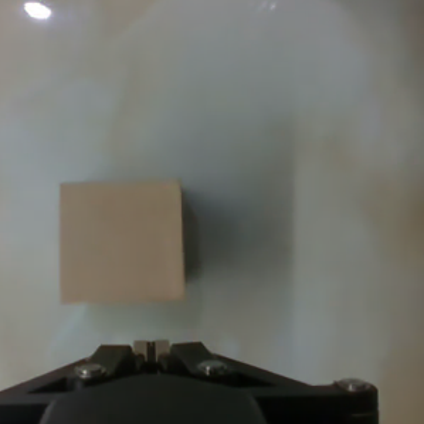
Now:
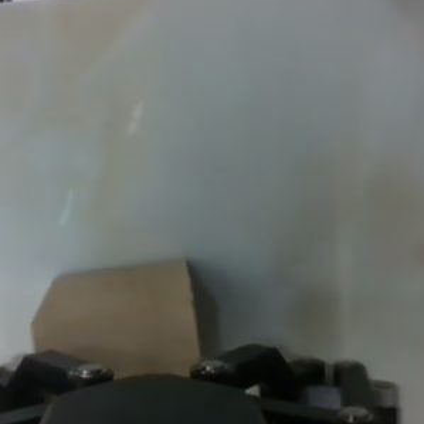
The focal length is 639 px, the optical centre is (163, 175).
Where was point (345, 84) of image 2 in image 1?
[307, 69]
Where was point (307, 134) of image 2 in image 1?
[276, 103]
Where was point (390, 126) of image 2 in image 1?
[340, 104]
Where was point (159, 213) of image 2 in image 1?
[158, 152]
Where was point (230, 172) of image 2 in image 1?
[216, 126]
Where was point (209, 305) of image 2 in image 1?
[190, 230]
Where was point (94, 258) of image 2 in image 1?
[104, 182]
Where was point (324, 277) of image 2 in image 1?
[283, 217]
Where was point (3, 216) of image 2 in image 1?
[38, 141]
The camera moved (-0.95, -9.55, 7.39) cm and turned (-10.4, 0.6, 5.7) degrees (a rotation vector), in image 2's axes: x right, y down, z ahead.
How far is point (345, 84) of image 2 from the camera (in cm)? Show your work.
Match in image 1: (307, 69)
Lens distortion: small
Corrected for the turn = (307, 69) rotated by (10.4, -0.6, -5.7) degrees = (289, -69)
Parallax in y = -69 - 84 = -153 px
Pixels from centre = -69 - 175 = -244 px
Depth = (focal length · move down - pixels from centre · move ahead) / parallax = (639 · (-9.55) - (-244) · 7.39) / (-153) = (-6102.45 - (-1803.16)) / (-153) = -4299.29 / (-153) = 28.1 cm
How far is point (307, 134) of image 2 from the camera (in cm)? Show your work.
Match in image 1: (276, 103)
Lens distortion: small
Corrected for the turn = (276, 103) rotated by (10.4, -0.6, -5.7) degrees = (260, -29)
Parallax in y = -29 - 134 = -163 px
Pixels from centre = -29 - 175 = -204 px
Depth = (focal length · move down - pixels from centre · move ahead) / parallax = (639 · (-9.55) - (-204) · 7.39) / (-163) = (-6102.45 - (-1507.56)) / (-163) = -4594.89 / (-163) = 28.2 cm
